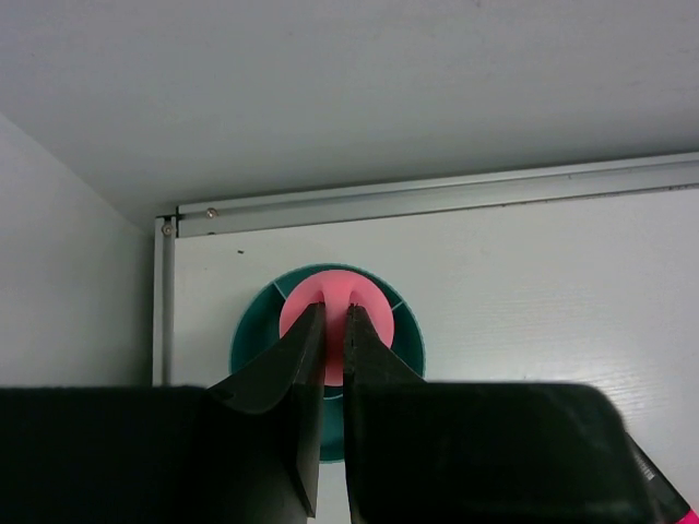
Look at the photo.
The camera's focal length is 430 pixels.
depth reading for the point at [45, 227] (m):
0.385
camera-nearest of the point at [640, 331] and the point at [20, 39]:
point at [20, 39]
distance camera to the point at [181, 269] (m):
0.443
foreground pick, the point at [407, 59] vs the point at [178, 306]:
point at [407, 59]
distance camera to the point at [607, 96] (m):
0.423
